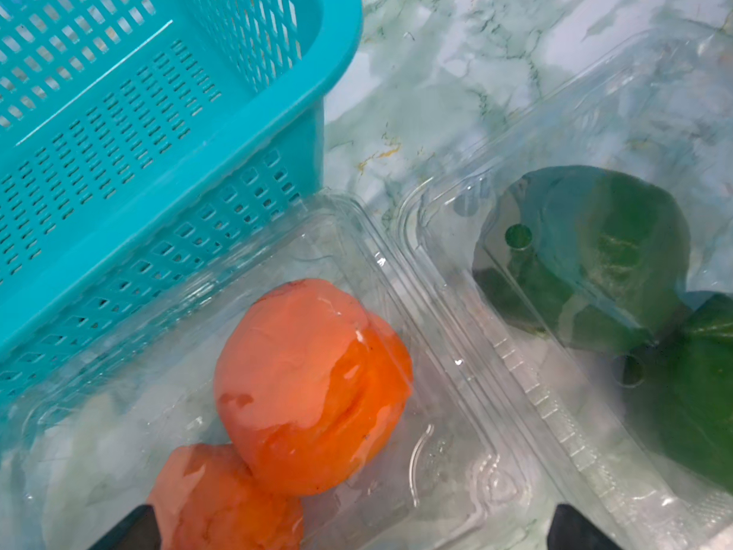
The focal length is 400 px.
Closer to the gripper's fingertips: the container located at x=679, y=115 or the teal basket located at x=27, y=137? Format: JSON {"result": "container"}
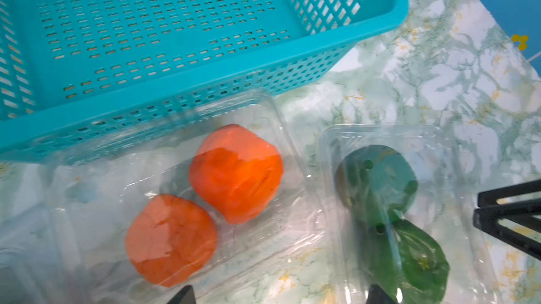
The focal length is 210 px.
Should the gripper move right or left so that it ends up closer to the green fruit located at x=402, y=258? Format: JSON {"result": "right"}
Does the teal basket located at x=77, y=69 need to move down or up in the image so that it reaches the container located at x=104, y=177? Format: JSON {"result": "down"}
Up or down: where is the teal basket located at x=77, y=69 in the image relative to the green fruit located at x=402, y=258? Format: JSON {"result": "up"}
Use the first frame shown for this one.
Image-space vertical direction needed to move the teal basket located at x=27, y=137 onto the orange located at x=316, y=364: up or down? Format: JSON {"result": "down"}
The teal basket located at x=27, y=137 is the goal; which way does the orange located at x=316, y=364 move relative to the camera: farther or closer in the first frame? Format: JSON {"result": "farther"}
